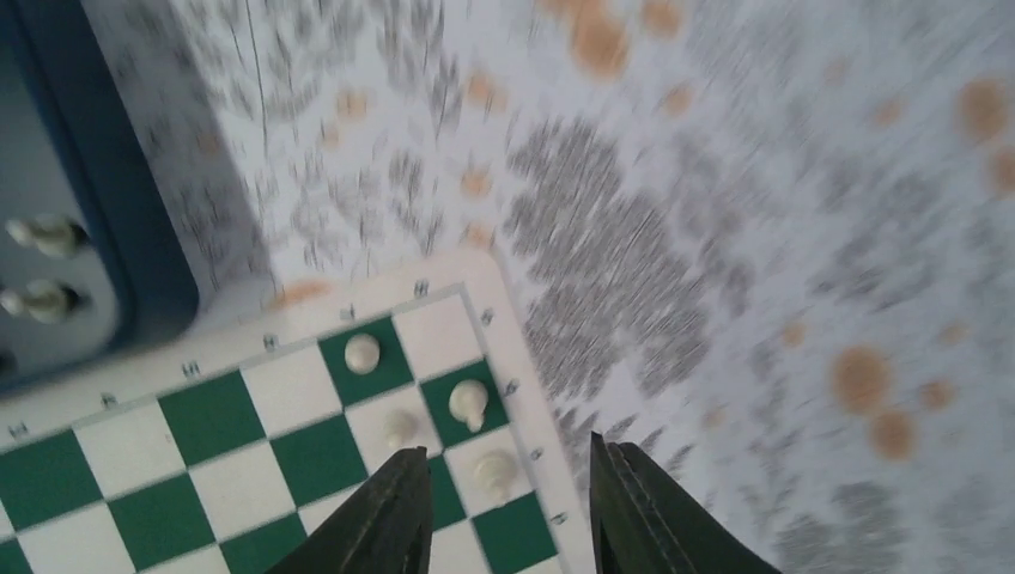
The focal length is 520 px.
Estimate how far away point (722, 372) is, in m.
0.281
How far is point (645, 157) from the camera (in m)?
0.271
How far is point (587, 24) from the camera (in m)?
0.265
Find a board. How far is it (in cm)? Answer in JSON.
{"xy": [184, 455], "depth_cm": 23.5}
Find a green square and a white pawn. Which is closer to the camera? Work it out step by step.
Green square: pixel (47, 481), depth ≈ 22.6 cm
White pawn: pixel (467, 403), depth ≈ 25.0 cm
Comparison: 22.6 < 25.0
Closer: green square
